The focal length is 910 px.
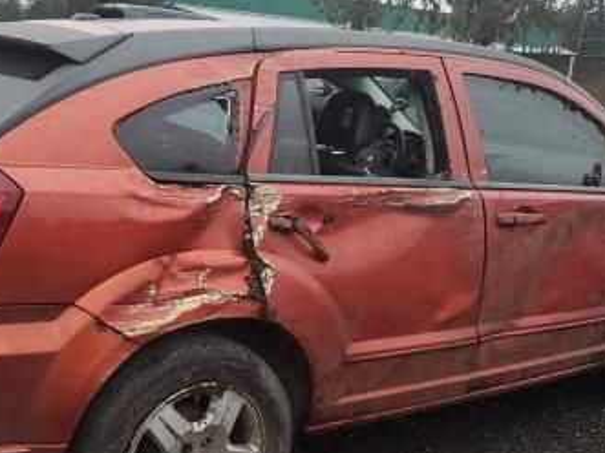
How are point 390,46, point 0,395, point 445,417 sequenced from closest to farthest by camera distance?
point 0,395
point 390,46
point 445,417

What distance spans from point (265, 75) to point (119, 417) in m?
1.15

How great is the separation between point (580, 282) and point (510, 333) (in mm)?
444

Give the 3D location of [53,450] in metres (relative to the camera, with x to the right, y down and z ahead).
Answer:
(-0.68, 0.62, 2.45)

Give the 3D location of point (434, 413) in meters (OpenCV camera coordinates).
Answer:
(0.59, 0.84, 4.08)

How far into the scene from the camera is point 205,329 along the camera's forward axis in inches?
106

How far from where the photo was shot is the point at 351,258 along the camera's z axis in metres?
2.94

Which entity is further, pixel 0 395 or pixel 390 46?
pixel 390 46

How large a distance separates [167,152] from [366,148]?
0.90 meters

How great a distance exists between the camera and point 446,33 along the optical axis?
28.4 metres

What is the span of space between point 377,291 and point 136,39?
1113 millimetres

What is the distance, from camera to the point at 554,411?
13.9ft

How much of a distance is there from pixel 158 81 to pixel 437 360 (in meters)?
1.42

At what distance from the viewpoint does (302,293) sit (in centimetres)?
280

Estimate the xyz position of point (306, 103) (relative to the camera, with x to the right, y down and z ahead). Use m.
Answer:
(0.01, -0.40, 2.98)

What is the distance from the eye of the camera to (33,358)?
7.72 feet

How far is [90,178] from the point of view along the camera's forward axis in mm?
2462

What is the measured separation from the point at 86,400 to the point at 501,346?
5.60ft

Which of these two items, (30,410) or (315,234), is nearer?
(30,410)

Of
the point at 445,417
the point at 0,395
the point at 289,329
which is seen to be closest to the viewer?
the point at 0,395

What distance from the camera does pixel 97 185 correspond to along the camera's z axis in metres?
2.46

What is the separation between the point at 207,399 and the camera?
8.96 ft

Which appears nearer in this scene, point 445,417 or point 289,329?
point 289,329
